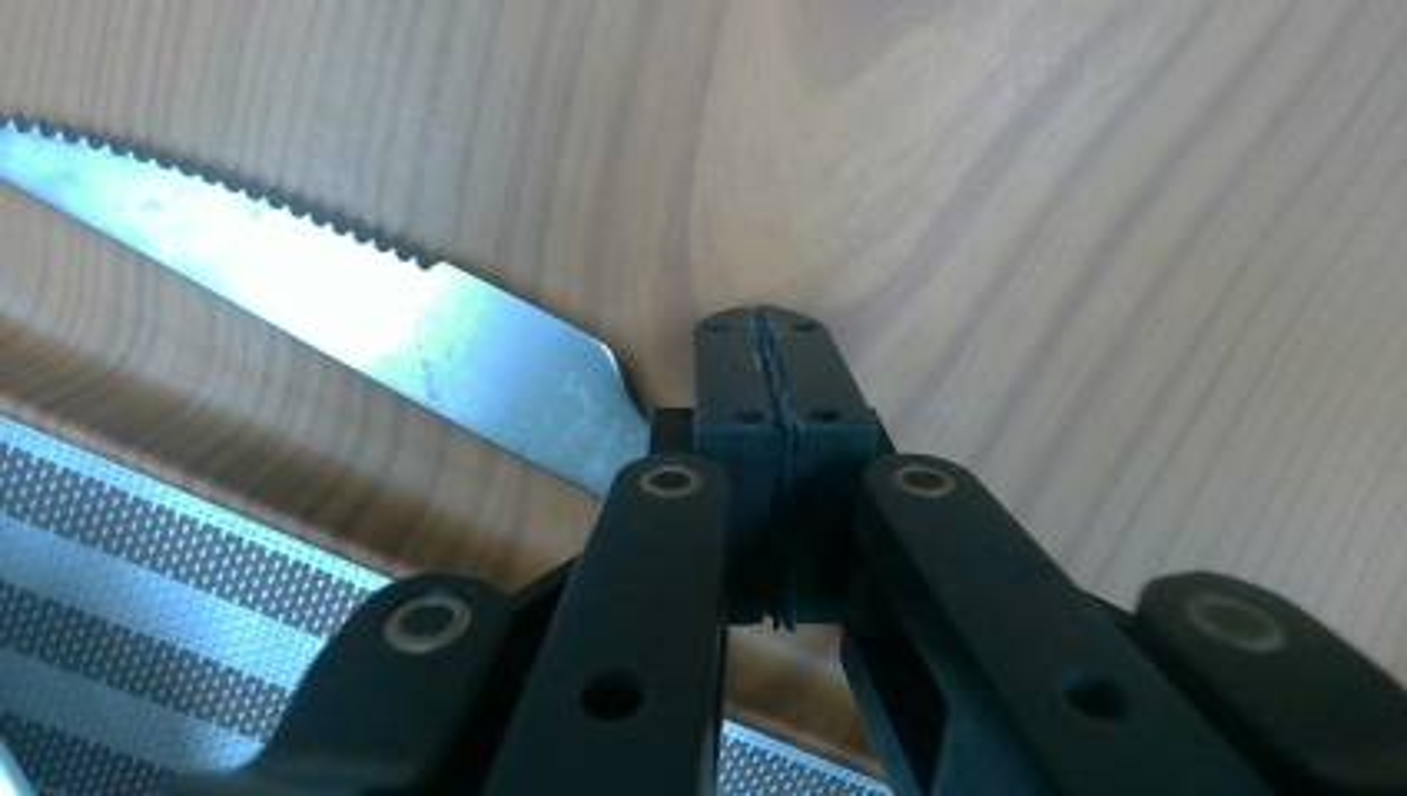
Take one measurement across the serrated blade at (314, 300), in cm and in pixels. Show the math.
Real span: about 1.7 cm
Opposite edges: (296, 337), (350, 233)
Span in the image = sqrt((350 - 296)^2 + (337 - 233)^2) = 117 px
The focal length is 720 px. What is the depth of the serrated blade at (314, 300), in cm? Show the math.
Distance = focal length * real span / span in the image = 720 * 1.7 / 117 = 10.5 cm
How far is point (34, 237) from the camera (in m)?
0.102
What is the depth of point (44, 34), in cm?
9.7
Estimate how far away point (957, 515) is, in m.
0.066
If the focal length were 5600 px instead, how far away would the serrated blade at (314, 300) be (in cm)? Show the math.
Distance = focal length * real span / span in the image = 5600 * 1.7 / 117 = 81.4 cm
